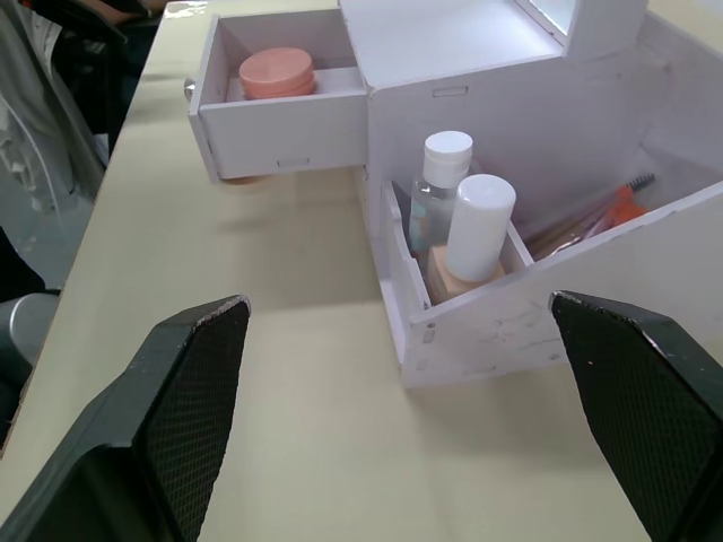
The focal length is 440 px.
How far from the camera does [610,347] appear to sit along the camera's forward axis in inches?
3.14

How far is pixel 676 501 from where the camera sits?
64 mm

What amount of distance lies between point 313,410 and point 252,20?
0.290 meters

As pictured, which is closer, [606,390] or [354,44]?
[606,390]

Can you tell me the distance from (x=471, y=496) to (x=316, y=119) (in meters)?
0.214

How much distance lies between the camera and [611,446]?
8.0 centimetres

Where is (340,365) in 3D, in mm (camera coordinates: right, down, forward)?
(-14, 59, 262)

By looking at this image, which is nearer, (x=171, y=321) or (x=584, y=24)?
(x=171, y=321)

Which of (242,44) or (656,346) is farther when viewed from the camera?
(242,44)

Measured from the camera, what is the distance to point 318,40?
1.167 feet

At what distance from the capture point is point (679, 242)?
188mm

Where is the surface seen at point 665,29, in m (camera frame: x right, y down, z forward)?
(0.169, -0.132, 0.250)

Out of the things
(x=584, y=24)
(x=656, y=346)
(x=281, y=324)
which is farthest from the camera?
(x=281, y=324)

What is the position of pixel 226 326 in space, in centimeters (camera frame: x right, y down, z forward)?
(-2.7, 1.2, 8.7)

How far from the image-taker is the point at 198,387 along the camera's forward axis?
0.233ft

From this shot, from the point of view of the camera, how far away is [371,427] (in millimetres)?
237

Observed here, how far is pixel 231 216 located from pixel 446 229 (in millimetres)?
193

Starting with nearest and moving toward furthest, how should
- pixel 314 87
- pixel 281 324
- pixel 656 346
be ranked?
1. pixel 656 346
2. pixel 281 324
3. pixel 314 87

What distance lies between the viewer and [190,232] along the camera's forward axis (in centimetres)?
34.0

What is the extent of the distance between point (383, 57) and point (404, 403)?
0.663 feet

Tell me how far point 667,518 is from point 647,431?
0.48 inches

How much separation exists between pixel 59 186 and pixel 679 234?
128.5cm

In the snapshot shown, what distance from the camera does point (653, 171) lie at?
282 millimetres
